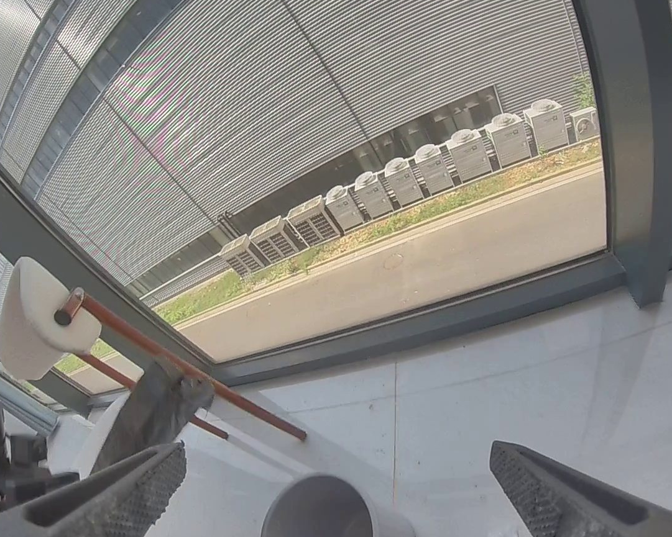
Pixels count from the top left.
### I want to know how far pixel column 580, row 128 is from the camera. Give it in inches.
20.8 in, roughly.

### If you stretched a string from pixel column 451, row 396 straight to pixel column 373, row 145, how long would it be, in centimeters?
Straight line: 59.5 cm.

